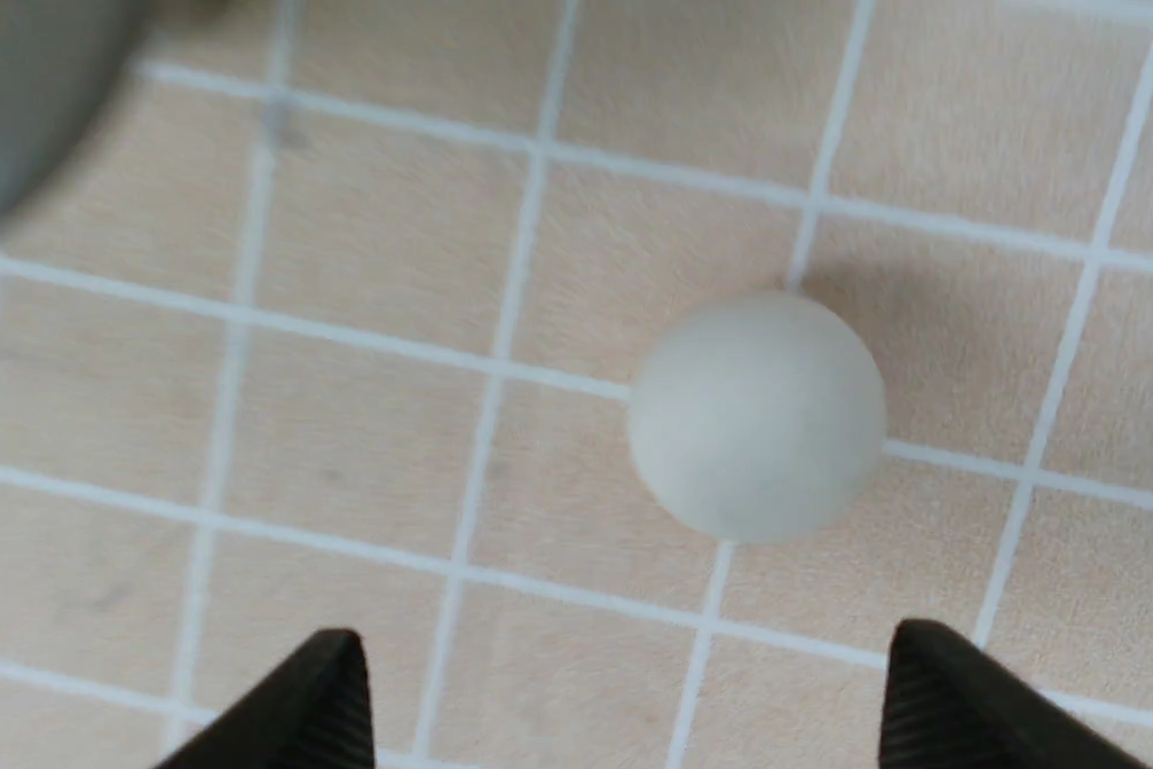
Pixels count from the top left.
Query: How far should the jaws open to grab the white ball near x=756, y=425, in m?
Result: It's about 0.038 m across.
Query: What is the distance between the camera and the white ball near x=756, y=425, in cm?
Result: The depth is 14.9 cm.
